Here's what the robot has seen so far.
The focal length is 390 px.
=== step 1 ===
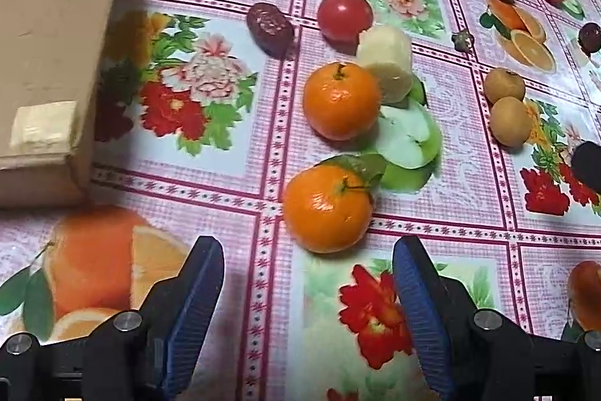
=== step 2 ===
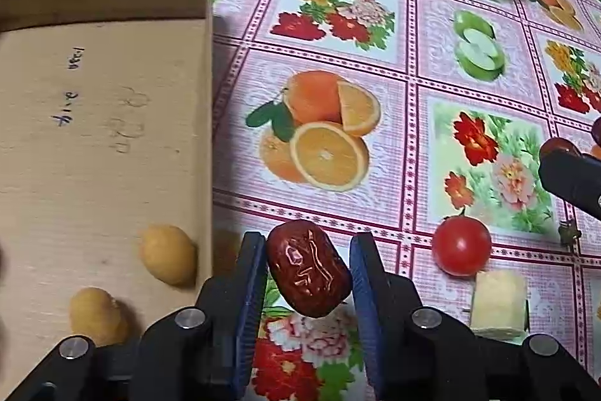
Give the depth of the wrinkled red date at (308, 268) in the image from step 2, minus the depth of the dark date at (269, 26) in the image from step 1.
-0.086 metres
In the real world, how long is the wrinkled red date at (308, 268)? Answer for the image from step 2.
0.031 metres
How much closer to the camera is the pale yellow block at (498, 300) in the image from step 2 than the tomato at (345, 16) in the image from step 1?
0.044 metres
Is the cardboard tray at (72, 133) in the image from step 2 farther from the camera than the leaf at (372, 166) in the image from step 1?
yes
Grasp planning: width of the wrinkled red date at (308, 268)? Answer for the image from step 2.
0.021 metres
